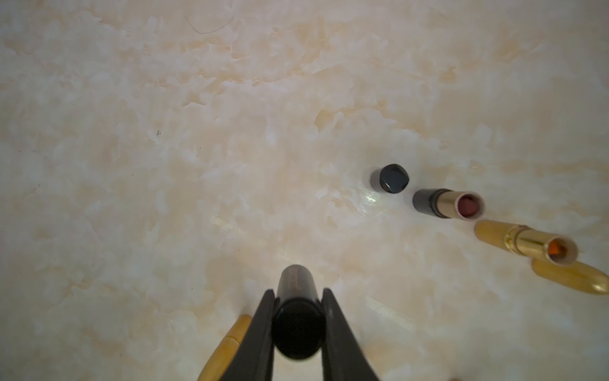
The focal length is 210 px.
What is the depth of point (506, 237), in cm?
15.1
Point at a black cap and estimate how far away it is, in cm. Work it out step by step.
Location: (394, 179)
Opposite edges: (382, 168), (403, 189)
Apparent span = sqrt((403 - 382)^2 + (189 - 168)^2) = 30 px
Actual span ≈ 2.1 cm
Depth = focal length * actual span / apparent span = 210 * 2.1 / 30 = 14.7 cm
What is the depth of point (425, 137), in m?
0.191
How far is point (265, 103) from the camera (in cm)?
21.7
